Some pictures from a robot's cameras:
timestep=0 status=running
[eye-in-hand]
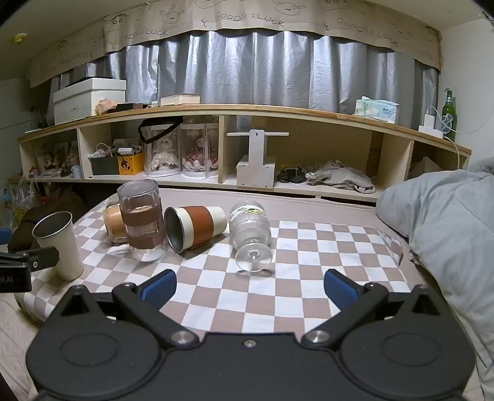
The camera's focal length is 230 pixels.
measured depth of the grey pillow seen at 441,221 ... 42 centimetres
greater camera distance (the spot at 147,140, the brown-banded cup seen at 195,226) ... the spot at 147,140
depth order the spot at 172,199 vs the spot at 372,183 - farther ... the spot at 372,183
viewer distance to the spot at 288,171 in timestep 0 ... 86 centimetres
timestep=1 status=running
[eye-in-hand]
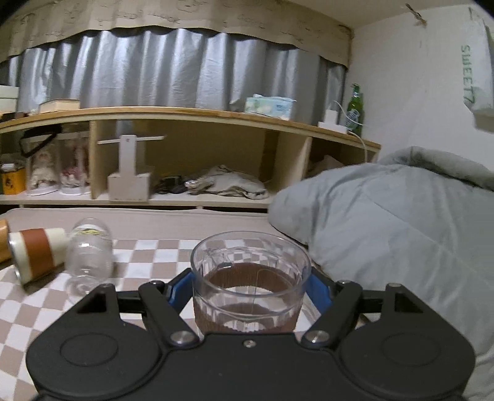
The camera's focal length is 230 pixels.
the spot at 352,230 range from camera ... 43 centimetres
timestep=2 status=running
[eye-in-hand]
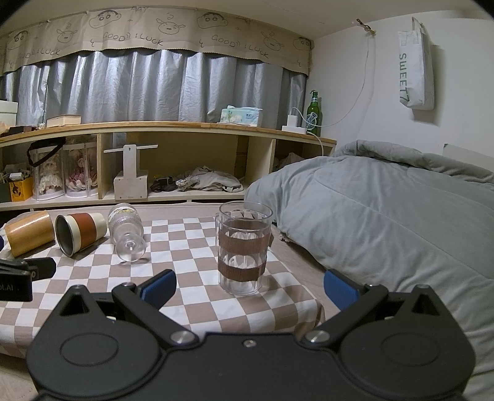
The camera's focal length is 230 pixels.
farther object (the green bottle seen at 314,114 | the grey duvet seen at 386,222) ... the green bottle
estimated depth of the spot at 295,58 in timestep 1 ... 87 centimetres
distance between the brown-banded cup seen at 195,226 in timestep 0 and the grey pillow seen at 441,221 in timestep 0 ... 56 centimetres
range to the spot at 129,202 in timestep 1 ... 62 centimetres
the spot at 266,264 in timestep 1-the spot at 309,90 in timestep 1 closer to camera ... the spot at 266,264 in timestep 1
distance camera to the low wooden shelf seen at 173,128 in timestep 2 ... 75 centimetres
